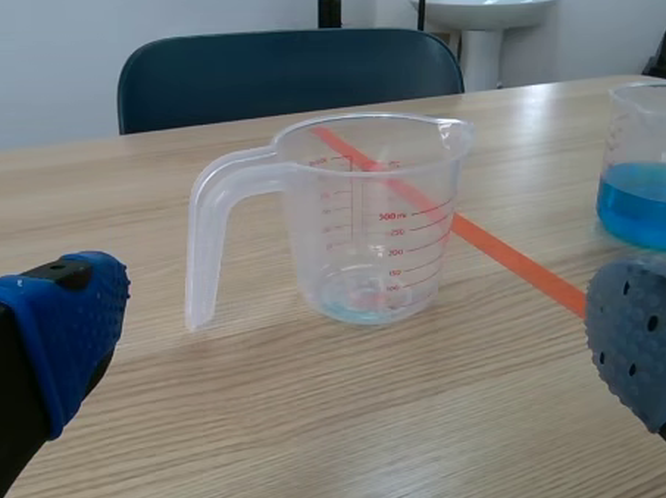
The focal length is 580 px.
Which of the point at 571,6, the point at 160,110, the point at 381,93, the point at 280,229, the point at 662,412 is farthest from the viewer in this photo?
the point at 571,6

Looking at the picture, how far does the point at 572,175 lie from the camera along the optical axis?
49.7cm

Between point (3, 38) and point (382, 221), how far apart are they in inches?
57.07

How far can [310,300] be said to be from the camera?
0.999 ft

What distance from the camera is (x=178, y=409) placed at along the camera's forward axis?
24.2 centimetres

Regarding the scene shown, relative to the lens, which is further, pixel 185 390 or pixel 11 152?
pixel 11 152

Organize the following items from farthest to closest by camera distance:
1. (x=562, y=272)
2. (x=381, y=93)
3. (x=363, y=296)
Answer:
1. (x=381, y=93)
2. (x=562, y=272)
3. (x=363, y=296)

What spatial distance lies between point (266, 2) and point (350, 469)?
2055 millimetres

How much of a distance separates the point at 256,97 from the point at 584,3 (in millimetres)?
2143

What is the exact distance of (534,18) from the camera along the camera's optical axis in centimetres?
230.1

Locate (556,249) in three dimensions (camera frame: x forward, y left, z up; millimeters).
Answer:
(374, -141, 0)

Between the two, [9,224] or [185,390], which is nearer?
[185,390]

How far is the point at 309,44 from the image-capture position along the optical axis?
77.0 cm

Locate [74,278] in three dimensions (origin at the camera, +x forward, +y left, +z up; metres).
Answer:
(0.092, 0.042, -0.005)

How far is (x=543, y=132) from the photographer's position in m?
0.610

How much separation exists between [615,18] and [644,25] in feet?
0.368

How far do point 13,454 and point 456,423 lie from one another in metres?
0.189

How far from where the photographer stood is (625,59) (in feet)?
7.993

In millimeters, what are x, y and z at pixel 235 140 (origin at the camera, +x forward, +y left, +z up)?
(589, 99, 110)

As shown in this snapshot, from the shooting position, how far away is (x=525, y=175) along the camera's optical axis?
1.621ft

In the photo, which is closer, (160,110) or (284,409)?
(284,409)

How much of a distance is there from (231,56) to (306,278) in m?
0.522

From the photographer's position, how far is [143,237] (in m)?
0.389
